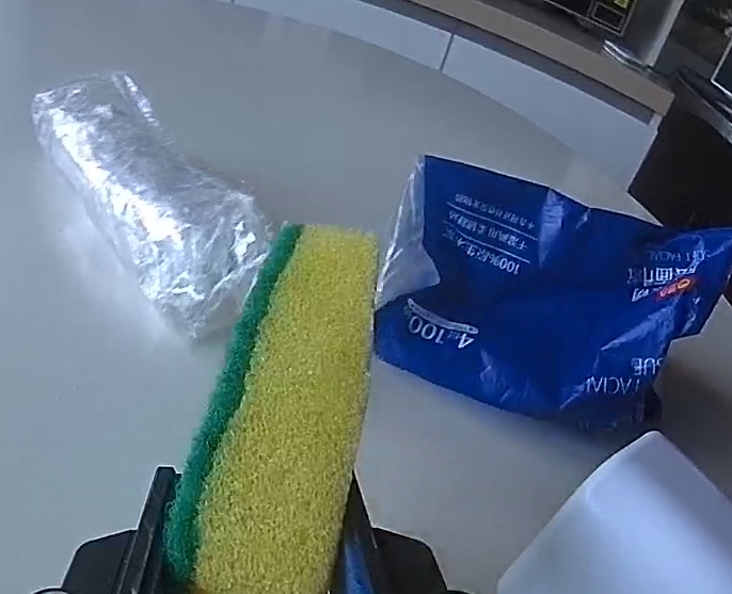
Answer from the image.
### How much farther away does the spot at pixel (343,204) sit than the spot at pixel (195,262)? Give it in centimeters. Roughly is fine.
11 cm

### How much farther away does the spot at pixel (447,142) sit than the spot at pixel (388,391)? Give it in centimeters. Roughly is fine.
22 cm

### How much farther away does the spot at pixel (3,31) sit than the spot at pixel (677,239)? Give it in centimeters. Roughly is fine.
17 cm

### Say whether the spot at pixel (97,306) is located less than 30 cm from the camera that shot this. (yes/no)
yes

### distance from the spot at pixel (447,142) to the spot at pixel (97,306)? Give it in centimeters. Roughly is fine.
31 cm

